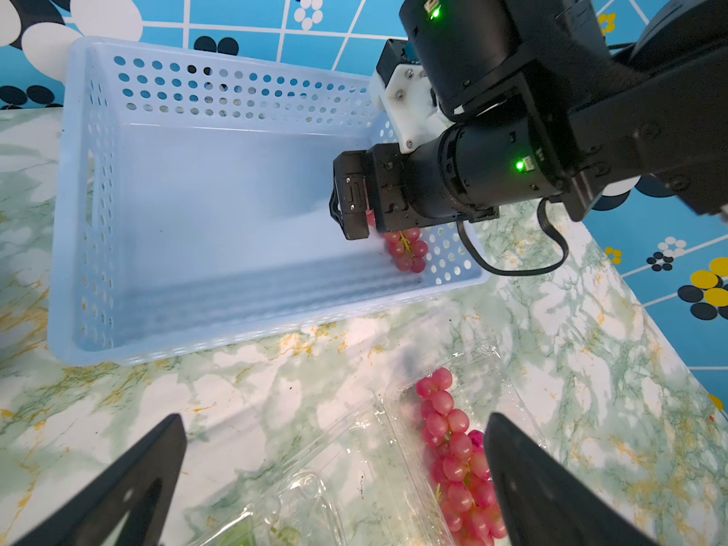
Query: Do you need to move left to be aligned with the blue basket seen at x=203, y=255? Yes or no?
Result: Yes
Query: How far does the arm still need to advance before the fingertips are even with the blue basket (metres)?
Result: 0.203 m
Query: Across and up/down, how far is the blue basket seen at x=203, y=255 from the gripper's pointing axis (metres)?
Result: 0.121 m to the left; 0.045 m down
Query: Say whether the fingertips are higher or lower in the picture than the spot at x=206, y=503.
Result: Higher
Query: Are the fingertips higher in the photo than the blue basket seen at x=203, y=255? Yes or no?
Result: No
